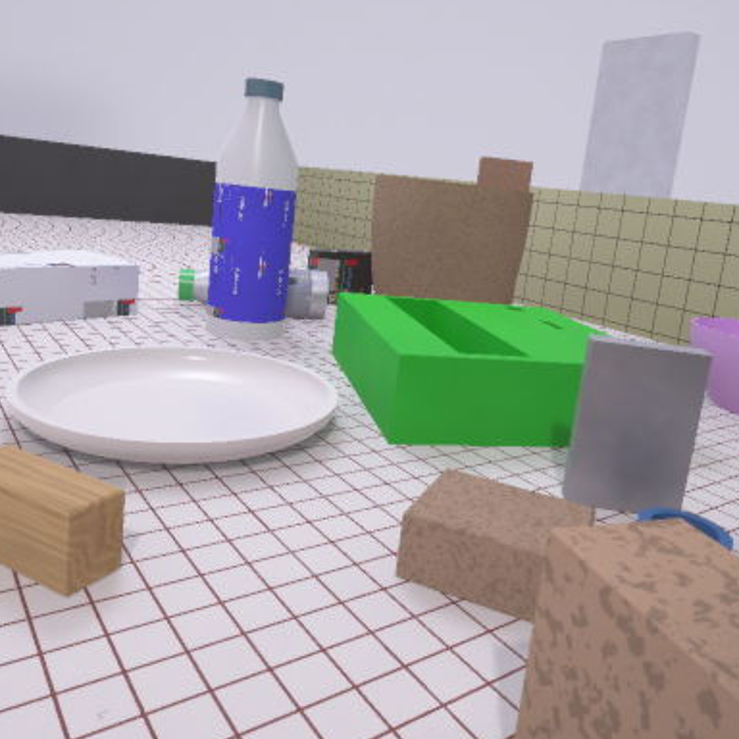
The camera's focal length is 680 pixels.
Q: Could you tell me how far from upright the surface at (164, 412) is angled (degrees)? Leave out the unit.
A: 90
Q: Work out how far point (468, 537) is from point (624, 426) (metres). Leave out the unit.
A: 0.12
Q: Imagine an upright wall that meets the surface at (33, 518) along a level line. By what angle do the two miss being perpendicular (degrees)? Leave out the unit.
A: 90
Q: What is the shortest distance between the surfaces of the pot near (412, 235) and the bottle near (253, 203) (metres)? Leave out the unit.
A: 0.13
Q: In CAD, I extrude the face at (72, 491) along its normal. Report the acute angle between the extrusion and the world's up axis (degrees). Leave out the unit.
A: 0
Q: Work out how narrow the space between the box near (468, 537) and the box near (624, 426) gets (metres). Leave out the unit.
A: 0.05
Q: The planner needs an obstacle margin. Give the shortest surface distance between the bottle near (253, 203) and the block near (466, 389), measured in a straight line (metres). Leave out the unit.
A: 0.06
